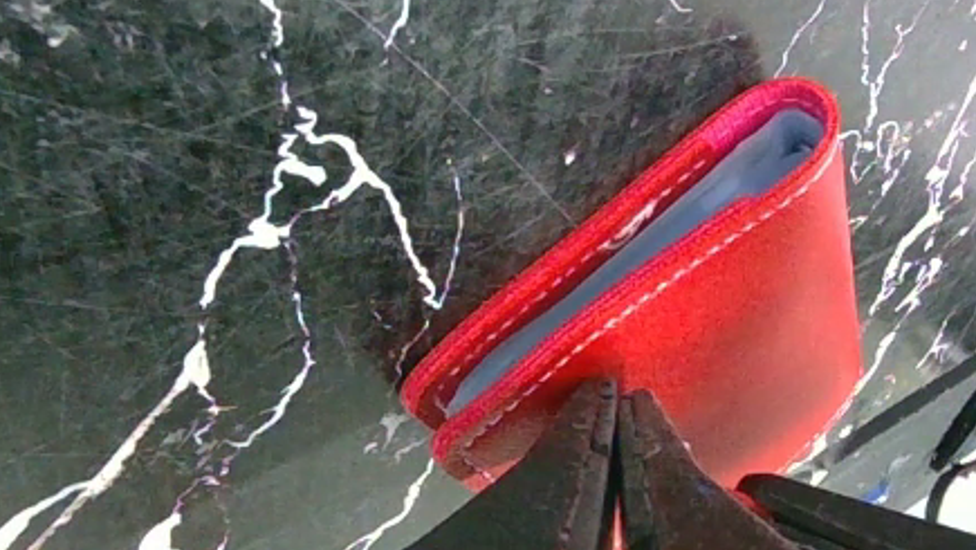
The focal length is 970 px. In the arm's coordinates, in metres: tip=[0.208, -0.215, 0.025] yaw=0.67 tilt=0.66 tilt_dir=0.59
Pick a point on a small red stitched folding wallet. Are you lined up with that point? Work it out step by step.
Small red stitched folding wallet: at (687, 301)
Going straight down, the gripper lands at: (556, 336)
Gap right in the picture ≈ 0.013 m
Gap up in the picture ≈ 0.015 m
Picture right, in the arm's axes = (cos(yaw), sin(yaw)) = (cos(0.67), sin(0.67)) = (0.784, 0.621)
Picture up, in the arm's axes = (-sin(yaw), cos(yaw)) = (-0.621, 0.784)
Move = gap right × picture right + gap up × picture up = 0.013 × (0.784, 0.621) + 0.015 × (-0.621, 0.784) = (0.001, 0.020) m
Target = tip + move = (0.208, -0.215) + (0.001, 0.020) = (0.209, -0.195) m
Distance to move = √(0.001² + 0.020²) = 0.02002 m
Lined up (within 0.02 m)? 0.02002 ≥ 0.02, so no
